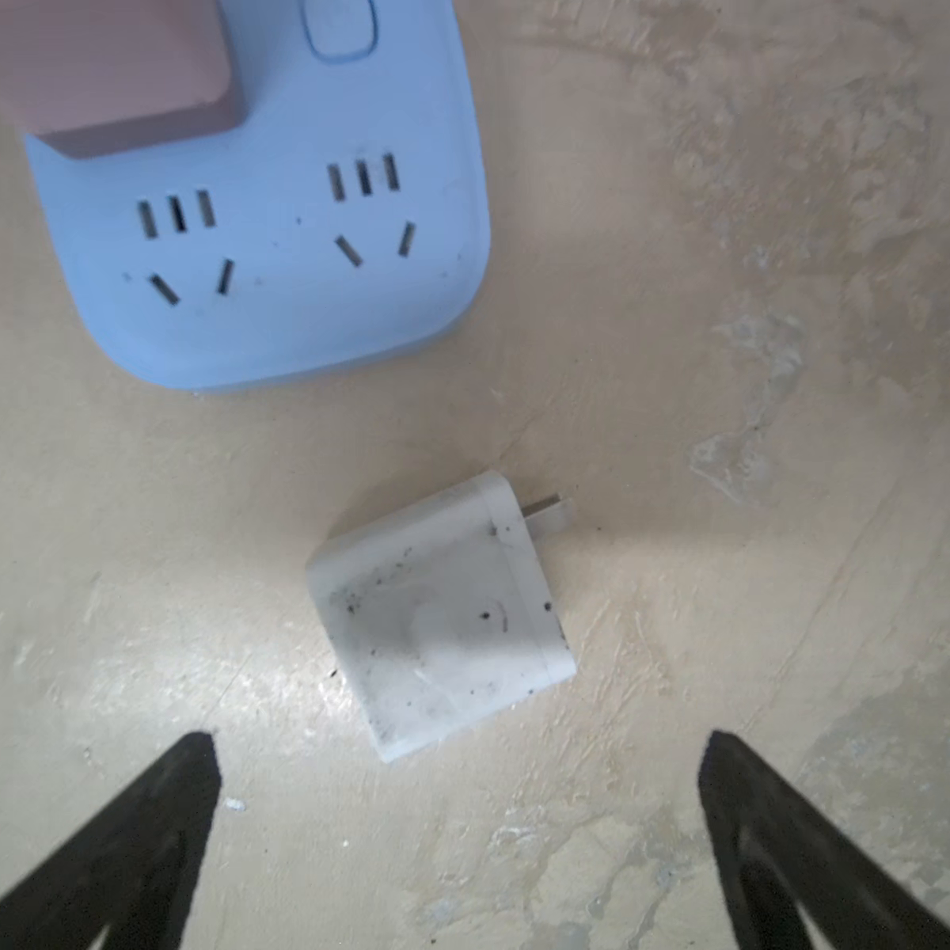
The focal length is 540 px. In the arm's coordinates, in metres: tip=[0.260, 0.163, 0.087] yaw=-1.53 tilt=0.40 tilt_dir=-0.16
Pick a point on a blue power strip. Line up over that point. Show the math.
Blue power strip: pixel (282, 248)
Where the gripper would land: (441, 671)
Error right in the picture: about -0.035 m
Error up in the picture: about 0.095 m
Picture right, in the arm's axes = (cos(yaw), sin(yaw)) = (cos(-1.53), sin(-1.53)) = (0.041, -0.999)
Picture up, in the arm's axes = (-sin(yaw), cos(yaw)) = (0.999, 0.041)
Move = error right * picture right + error up * picture up = -0.035 * (0.041, -0.999) + 0.095 * (0.999, 0.041) = (0.093, 0.039) m
Goal = tip + move = (0.260, 0.163) + (0.093, 0.039) = (0.353, 0.202) m
Distance to move = sqrt(0.093^2 + 0.039^2) = 0.101 m
Lined up already (within 0.02 m)? 0.101 >= 0.02, so no
